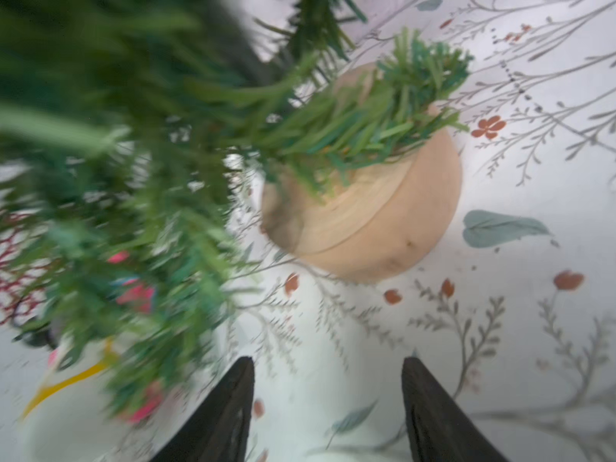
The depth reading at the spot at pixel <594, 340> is 3.1 inches.
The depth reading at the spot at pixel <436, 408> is 2.7 inches.
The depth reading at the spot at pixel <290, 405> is 6.0 inches.
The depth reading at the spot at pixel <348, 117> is 3.5 inches.
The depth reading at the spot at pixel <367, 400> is 4.8 inches.
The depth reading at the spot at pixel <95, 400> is 8.6 inches.
